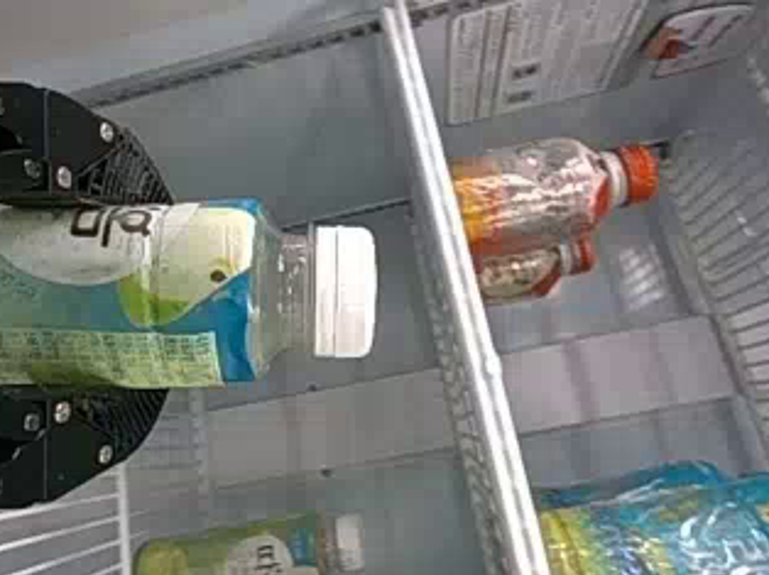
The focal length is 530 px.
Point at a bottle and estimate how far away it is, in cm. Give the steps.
Pixel: (128, 297)
Edges: (137, 207), (139, 388)
Span in the image = sqrt((139 - 137)^2 + (388 - 207)^2) = 181 px
True span ≈ 5.2 cm
Distance = focal length * true span / span in the image = 530 * 5.2 / 181 = 15.2 cm
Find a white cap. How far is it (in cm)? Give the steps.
Pixel: (344, 243)
Edges: (345, 228), (345, 356)
Span in the image = 356 - 228 = 128 px
True span ≈ 3.9 cm
Distance = focal length * true span / span in the image = 530 * 3.9 / 128 = 16.1 cm
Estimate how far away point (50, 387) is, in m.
0.15
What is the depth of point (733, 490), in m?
0.27
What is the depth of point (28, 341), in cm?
14.6
